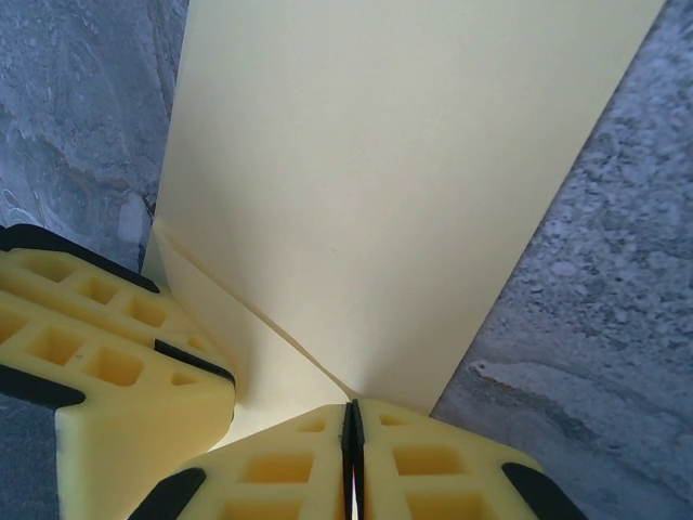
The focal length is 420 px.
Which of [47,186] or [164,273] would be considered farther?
[47,186]

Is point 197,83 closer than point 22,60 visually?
Yes

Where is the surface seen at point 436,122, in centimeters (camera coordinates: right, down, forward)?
(1.6, -2.5, 7.5)

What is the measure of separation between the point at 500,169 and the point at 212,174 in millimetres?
72

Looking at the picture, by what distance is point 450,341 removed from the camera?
0.08 m

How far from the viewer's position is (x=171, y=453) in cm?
9.3

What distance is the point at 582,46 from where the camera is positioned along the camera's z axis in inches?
2.43

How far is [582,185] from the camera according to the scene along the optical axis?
65mm

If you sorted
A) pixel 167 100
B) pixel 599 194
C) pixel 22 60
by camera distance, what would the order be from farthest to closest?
pixel 22 60 > pixel 167 100 > pixel 599 194

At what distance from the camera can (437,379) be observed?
3.29 inches

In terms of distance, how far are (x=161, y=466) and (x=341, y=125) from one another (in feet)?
0.27

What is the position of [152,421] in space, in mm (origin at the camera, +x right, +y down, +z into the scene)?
(-39, 33, 84)

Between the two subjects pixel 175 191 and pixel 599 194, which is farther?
pixel 175 191

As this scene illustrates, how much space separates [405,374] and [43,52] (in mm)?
163

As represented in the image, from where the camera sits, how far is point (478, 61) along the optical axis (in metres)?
0.07

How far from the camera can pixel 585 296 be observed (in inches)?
2.63

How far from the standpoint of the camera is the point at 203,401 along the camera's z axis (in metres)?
0.09

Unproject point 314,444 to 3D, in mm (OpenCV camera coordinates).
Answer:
(-6, 31, 71)

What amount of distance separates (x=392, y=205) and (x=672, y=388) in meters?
0.05

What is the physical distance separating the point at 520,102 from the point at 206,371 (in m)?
0.09

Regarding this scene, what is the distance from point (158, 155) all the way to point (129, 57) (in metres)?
0.03

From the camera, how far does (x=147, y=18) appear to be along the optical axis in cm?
11.4

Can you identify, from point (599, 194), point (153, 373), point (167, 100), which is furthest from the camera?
point (167, 100)
